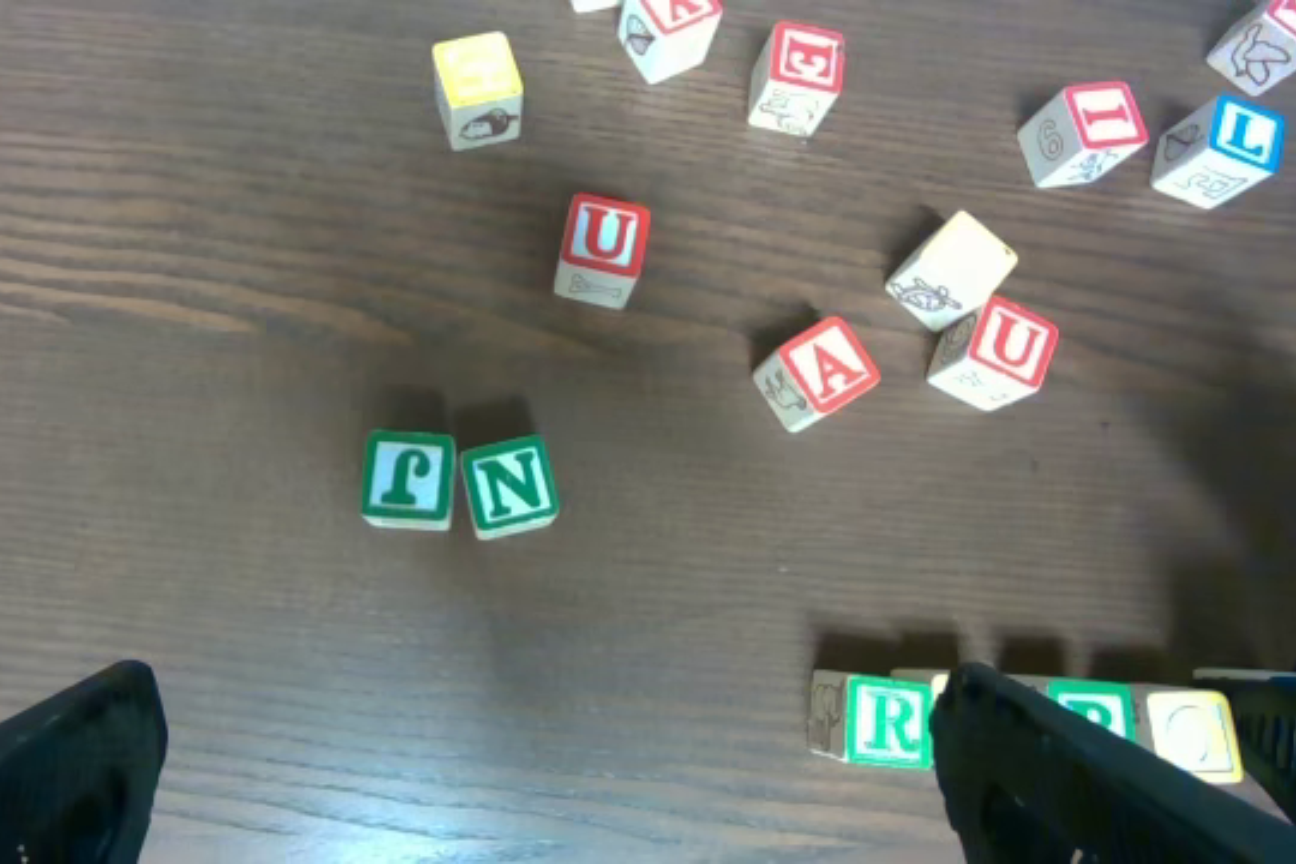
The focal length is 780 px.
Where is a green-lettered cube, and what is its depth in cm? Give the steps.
Position in the image: (409, 457)
Endpoints: (405, 526), (412, 433)
Span in the image = sqrt((412 - 405)^2 + (526 - 433)^2) = 93 px
Actual span ≈ 3.2 cm
Depth = focal length * actual span / span in the image = 780 * 3.2 / 93 = 26.8 cm
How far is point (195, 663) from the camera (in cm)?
27.6
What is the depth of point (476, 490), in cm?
26.7
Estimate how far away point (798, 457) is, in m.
0.310
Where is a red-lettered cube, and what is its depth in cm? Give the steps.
Position in the image: (814, 375)
Endpoints: (771, 404), (859, 345)
Span in the image = sqrt((859 - 771)^2 + (404 - 345)^2) = 106 px
Actual span ≈ 3.8 cm
Depth = focal length * actual span / span in the image = 780 * 3.8 / 106 = 28.0 cm
